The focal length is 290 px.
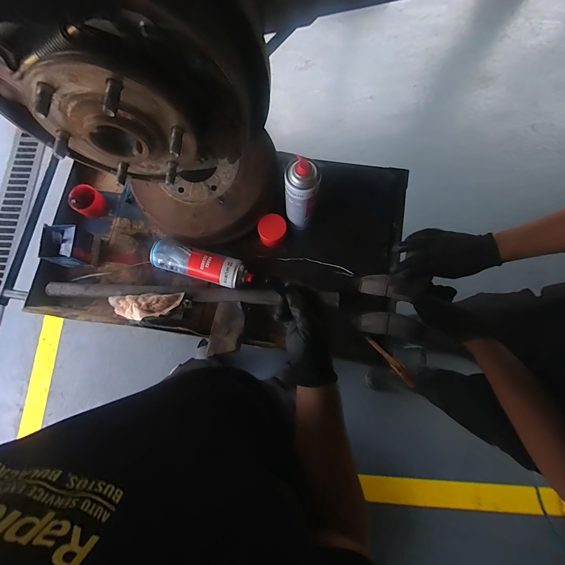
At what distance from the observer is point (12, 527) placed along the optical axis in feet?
0.553

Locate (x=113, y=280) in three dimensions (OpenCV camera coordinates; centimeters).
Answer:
(-39.8, -0.5, 68.6)

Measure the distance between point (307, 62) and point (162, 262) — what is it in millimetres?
1986

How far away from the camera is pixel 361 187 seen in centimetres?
71.3

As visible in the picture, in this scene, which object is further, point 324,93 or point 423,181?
point 324,93

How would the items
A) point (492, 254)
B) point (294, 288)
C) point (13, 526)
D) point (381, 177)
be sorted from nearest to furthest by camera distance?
point (13, 526) < point (294, 288) < point (492, 254) < point (381, 177)

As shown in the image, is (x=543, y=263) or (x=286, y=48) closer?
(x=543, y=263)

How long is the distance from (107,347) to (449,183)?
192.0 cm

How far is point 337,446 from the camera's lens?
0.429 metres

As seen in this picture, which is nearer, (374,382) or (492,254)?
(492,254)

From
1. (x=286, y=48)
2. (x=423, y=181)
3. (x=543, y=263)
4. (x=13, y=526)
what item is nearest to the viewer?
(x=13, y=526)

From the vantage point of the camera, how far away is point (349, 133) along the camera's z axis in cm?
175.3

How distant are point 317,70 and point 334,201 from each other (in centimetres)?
169.4

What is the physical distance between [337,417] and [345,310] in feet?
0.928

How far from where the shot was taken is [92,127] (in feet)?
1.025

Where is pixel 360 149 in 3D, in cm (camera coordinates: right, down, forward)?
(45.9, -77.8, 170.4)

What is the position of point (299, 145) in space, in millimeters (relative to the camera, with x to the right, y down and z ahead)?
(102, -836, 1772)

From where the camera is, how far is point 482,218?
1.249m

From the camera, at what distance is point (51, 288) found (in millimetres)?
652

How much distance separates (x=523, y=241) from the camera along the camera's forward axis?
51.9 cm

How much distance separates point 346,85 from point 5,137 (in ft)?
6.781

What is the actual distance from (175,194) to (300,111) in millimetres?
1526

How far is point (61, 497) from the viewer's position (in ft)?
0.628
